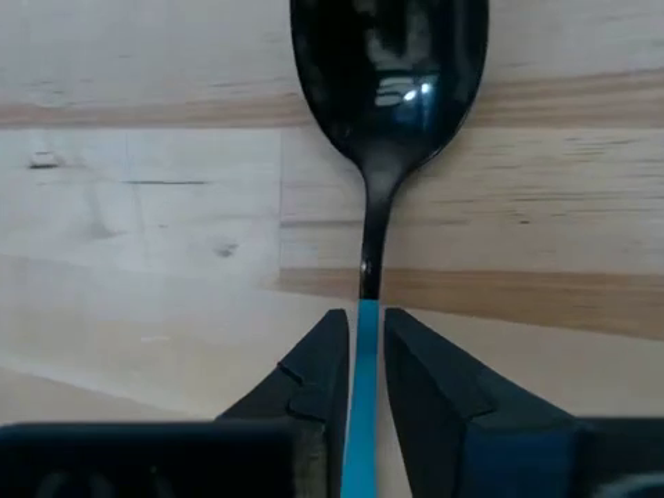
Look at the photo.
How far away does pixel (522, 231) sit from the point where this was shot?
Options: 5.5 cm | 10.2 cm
10.2 cm
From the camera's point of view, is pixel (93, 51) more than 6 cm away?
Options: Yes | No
Yes
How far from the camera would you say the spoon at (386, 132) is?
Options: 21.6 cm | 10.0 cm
10.0 cm
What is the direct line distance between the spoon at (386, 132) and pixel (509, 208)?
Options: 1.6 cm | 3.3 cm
3.3 cm
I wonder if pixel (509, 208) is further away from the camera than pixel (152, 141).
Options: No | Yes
No
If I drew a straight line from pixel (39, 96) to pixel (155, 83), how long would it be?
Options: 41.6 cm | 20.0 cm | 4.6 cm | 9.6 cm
4.6 cm
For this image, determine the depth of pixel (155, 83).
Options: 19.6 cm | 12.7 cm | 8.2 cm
12.7 cm
